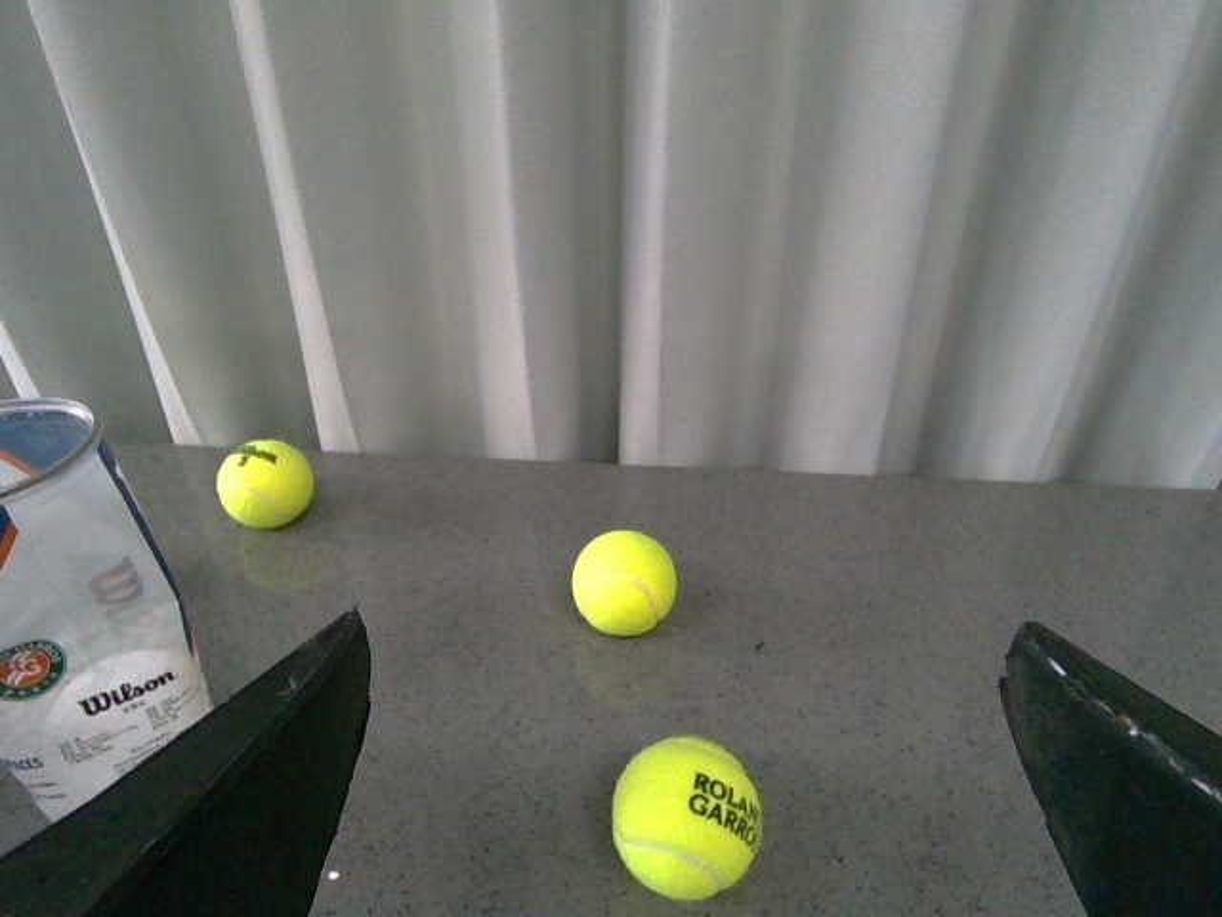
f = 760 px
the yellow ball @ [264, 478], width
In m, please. Around 0.069 m
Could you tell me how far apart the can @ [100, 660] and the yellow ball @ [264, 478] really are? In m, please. Around 0.293 m
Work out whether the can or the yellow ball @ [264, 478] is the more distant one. The yellow ball
